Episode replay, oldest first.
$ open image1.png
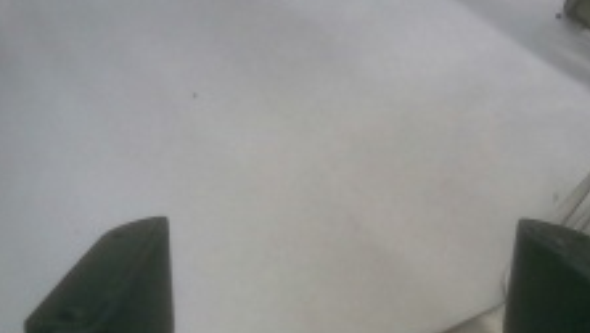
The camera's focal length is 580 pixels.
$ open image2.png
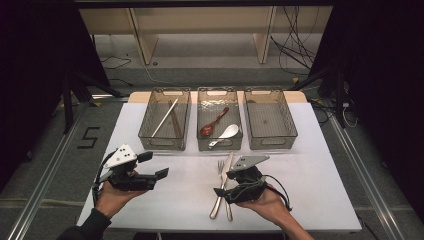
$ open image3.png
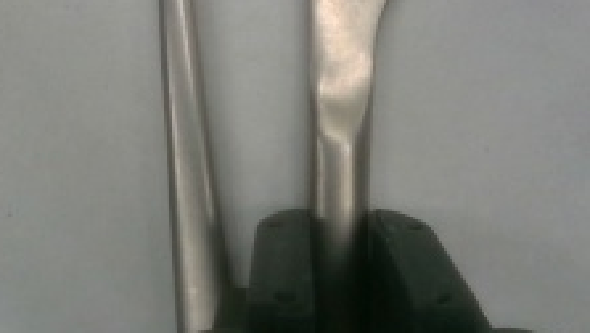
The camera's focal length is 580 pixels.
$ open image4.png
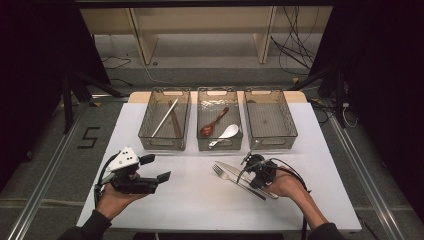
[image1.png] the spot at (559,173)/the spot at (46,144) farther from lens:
spot at (46,144)
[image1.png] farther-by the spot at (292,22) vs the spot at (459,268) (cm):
8.3
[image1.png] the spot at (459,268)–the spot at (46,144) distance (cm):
18.1
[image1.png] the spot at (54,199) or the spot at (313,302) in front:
spot at (313,302)
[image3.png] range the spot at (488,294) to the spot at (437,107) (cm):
3.7
